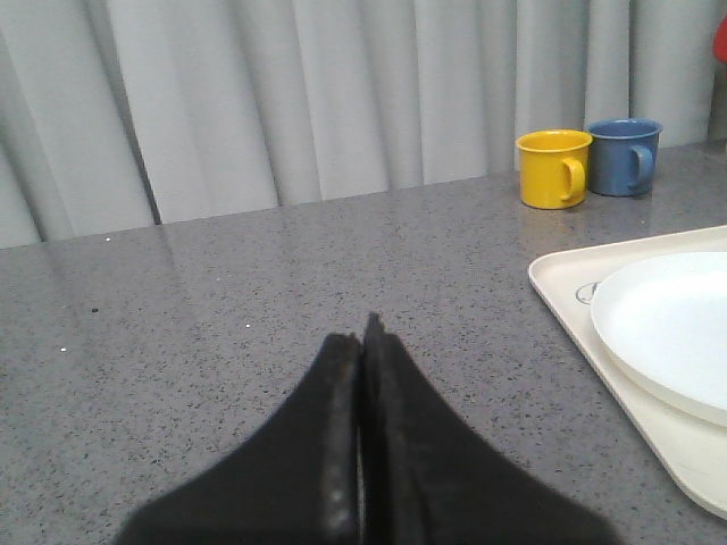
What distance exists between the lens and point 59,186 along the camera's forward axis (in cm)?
68.1

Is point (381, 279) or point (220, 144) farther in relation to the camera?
point (220, 144)

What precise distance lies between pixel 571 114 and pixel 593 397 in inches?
18.90

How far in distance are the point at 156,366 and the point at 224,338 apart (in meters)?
0.054

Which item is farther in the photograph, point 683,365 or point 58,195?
point 58,195

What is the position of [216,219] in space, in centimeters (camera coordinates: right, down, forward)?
(-18.7, -3.5, 70.5)

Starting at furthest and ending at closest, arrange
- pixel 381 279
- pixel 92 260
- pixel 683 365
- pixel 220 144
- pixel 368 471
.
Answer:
pixel 220 144
pixel 92 260
pixel 381 279
pixel 683 365
pixel 368 471

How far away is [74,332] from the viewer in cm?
49.1

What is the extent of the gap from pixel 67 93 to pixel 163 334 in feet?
1.129

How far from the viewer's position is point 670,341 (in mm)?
370

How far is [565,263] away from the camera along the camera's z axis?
477 millimetres

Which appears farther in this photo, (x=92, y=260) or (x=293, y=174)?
(x=293, y=174)

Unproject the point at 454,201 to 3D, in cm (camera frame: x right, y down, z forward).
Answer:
(10.7, -5.4, 65.8)

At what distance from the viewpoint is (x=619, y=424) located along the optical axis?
0.315 meters

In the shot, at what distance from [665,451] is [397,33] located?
1.730ft

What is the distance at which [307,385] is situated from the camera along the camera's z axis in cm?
9.2

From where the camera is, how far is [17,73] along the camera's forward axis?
2.044 feet

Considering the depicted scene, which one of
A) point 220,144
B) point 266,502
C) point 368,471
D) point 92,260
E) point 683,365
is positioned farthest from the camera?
point 220,144

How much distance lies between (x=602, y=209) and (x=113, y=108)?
1.842 feet

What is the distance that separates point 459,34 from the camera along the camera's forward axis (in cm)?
65.1

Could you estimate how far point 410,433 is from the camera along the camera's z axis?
76mm

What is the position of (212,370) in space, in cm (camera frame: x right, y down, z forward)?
(-11.2, 9.1, 41.2)

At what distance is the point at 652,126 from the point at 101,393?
0.586 m
